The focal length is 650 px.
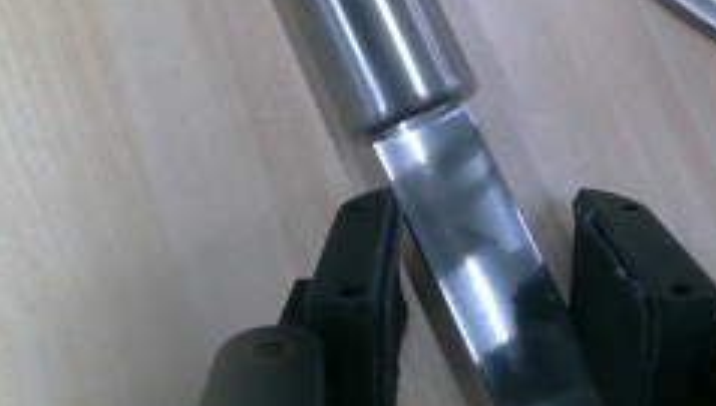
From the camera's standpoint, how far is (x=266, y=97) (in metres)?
0.118

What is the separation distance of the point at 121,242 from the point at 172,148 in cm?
1.8

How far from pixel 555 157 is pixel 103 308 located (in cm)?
8.2

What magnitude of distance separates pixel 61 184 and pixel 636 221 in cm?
9.5

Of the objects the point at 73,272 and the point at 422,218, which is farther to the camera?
the point at 73,272

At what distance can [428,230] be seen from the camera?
0.090 m

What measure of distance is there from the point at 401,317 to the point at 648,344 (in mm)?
34

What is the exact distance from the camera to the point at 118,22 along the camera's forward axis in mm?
122

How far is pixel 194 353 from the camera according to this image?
0.114 metres

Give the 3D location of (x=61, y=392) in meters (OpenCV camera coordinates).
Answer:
(-0.049, 0.032, 0.116)

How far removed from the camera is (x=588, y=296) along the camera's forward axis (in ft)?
0.277

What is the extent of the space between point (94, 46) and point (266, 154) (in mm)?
37

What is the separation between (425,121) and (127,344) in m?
0.066

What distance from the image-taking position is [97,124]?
0.120 m

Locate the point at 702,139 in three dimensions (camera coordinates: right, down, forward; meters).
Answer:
(0.062, -0.011, 0.110)

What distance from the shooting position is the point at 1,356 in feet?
0.385

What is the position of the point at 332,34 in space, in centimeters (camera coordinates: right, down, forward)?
(-0.3, -2.3, 9.2)

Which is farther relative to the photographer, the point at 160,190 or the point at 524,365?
the point at 160,190

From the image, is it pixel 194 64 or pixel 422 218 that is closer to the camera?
pixel 422 218

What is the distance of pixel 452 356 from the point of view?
102 millimetres

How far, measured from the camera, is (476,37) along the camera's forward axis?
0.116 metres
